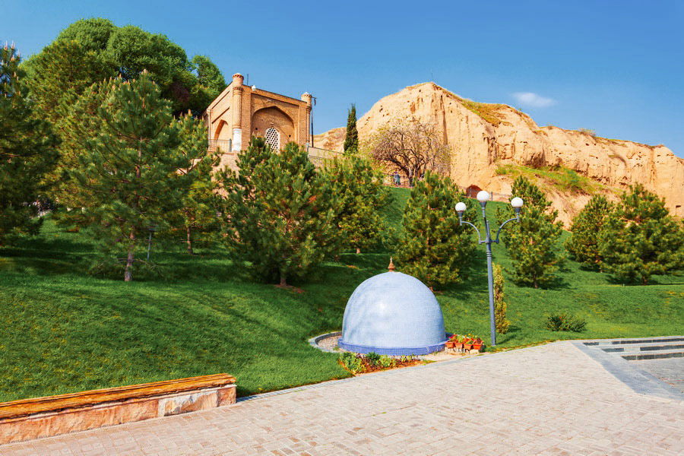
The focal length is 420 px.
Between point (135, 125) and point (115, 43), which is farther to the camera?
point (115, 43)

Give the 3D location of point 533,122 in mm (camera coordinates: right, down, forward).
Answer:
(30533, -16814, 66375)

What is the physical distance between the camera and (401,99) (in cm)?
6084

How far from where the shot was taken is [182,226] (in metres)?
18.1

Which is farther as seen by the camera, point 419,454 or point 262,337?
point 262,337

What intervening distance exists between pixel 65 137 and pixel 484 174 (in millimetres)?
49412

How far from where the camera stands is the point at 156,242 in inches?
604

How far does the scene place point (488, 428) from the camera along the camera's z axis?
19.9 feet

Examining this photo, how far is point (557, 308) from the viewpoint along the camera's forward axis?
74.9ft

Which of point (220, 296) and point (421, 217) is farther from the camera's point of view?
point (421, 217)

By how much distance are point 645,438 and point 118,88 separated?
16.6 metres

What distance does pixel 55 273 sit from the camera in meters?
14.4

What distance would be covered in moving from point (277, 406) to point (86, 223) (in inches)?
480

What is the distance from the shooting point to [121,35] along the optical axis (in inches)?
1751

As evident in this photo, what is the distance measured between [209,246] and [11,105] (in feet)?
37.0

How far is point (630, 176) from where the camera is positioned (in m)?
67.6

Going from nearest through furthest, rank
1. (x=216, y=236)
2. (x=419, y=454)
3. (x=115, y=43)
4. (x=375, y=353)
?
(x=419, y=454)
(x=375, y=353)
(x=216, y=236)
(x=115, y=43)

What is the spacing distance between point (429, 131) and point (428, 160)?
424 cm

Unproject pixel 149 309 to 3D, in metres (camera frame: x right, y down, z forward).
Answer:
(-5.30, 2.25, 11.43)

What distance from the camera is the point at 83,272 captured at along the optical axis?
49.0 ft

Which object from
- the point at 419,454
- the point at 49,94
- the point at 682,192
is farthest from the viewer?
the point at 682,192

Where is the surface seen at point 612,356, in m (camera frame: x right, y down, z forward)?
(7.95, 3.78, 12.20)

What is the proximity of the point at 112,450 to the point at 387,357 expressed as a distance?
7.59m
